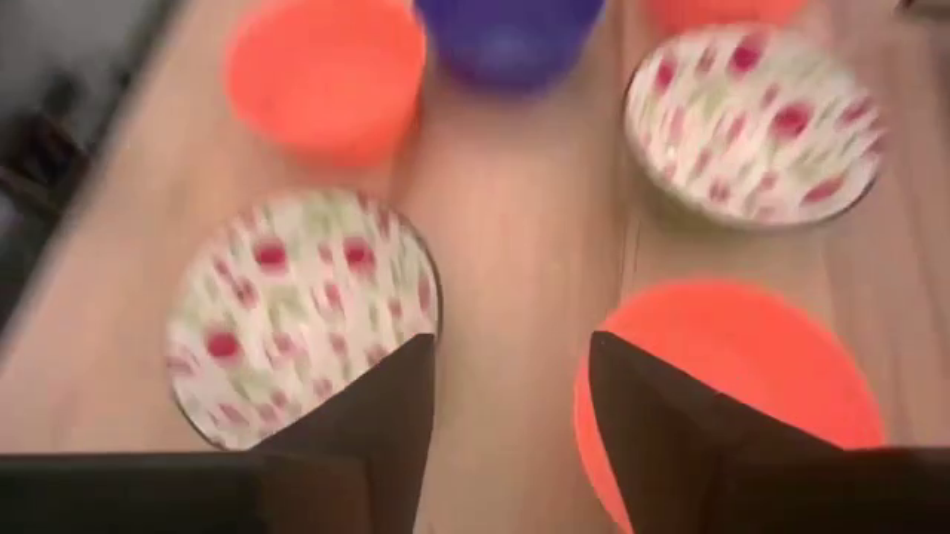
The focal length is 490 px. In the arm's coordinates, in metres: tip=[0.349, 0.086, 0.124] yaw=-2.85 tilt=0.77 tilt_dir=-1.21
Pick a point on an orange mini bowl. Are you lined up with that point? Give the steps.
Orange mini bowl: pixel (324, 61)
Going straight down, the gripper lands at: (510, 422)
Error right in the image ≈ -0.117 m
Error up in the image ≈ 0.229 m
Image right, in the arm's axes = (cos(yaw), sin(yaw)) = (cos(-2.85), sin(-2.85)) = (-0.958, -0.287)
Image up, in the arm's axes = (-sin(yaw), cos(yaw)) = (0.287, -0.958)
Move = error right * image right + error up * image up = -0.117 * (-0.958, -0.287) + 0.229 * (0.287, -0.958) = (0.178, -0.186) m
Target = tip + move = (0.349, 0.086) + (0.178, -0.186) = (0.527, -0.100) m
Distance to move = sqrt(0.178^2 + (-0.186)^2) = 0.257 m
Lined up (within 0.02 m)? 0.257 >= 0.02, so no
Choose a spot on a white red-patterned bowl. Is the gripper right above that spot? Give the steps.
White red-patterned bowl: pixel (753, 117)
Going straight down, the gripper lands at: (510, 422)
Error right in the image ≈ 0.144 m
Error up in the image ≈ 0.166 m
Image right, in the arm's axes = (cos(yaw), sin(yaw)) = (cos(-2.85), sin(-2.85)) = (-0.958, -0.287)
Image up, in the arm's axes = (-sin(yaw), cos(yaw)) = (0.287, -0.958)
Move = error right * image right + error up * image up = 0.144 * (-0.958, -0.287) + 0.166 * (0.287, -0.958) = (-0.090, -0.200) m
Target = tip + move = (0.349, 0.086) + (-0.090, -0.200) = (0.259, -0.114) m
Distance to move = sqrt((-0.090)^2 + (-0.200)^2) = 0.219 m
Lined up (within 0.02 m)? 0.219 >= 0.02, so no
